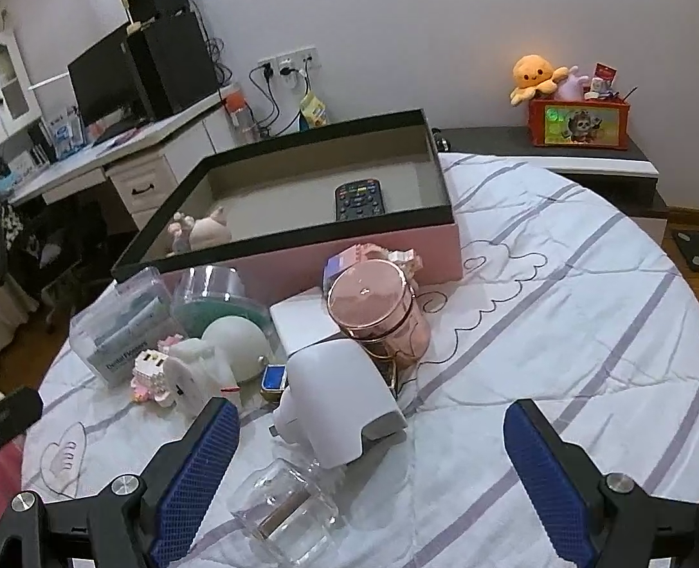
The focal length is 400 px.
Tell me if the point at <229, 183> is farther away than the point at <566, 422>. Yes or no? yes
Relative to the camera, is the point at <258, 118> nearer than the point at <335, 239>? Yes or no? no
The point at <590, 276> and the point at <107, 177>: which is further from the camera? the point at <107, 177>
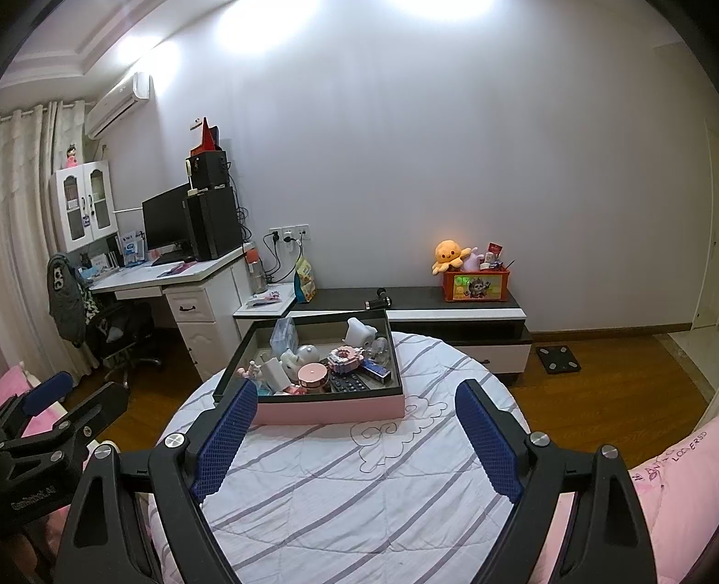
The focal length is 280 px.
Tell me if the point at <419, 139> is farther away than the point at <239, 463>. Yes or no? yes
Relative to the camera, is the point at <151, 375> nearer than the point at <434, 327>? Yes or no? no
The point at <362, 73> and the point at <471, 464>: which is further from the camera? the point at <362, 73>
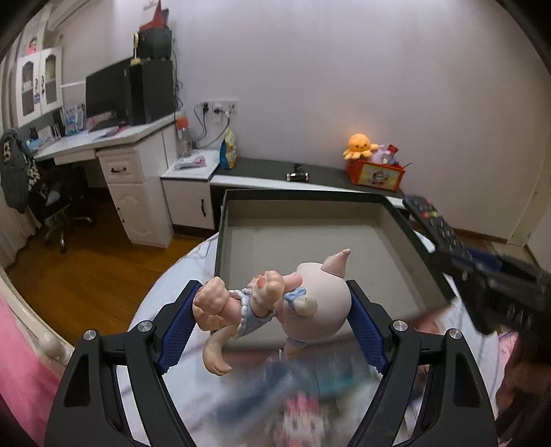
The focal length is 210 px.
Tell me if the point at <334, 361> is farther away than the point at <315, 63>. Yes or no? no
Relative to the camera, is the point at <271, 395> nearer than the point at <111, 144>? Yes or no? yes
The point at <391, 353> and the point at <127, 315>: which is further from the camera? the point at <127, 315>
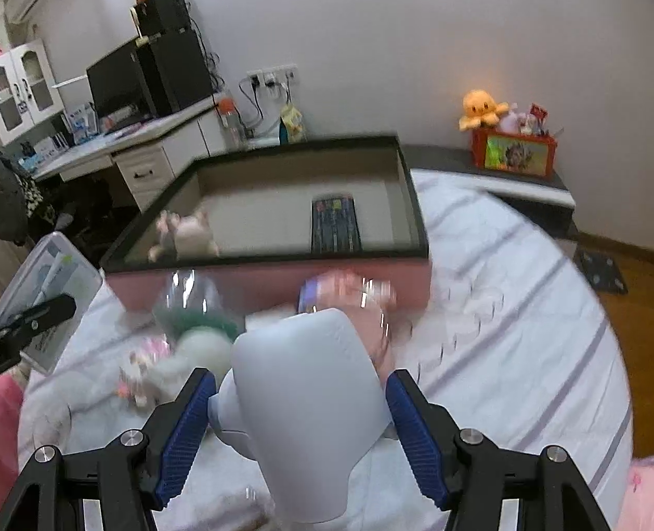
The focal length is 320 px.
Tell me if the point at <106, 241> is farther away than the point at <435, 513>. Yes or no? yes
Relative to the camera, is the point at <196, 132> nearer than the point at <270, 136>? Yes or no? yes
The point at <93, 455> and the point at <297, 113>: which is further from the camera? the point at <297, 113>
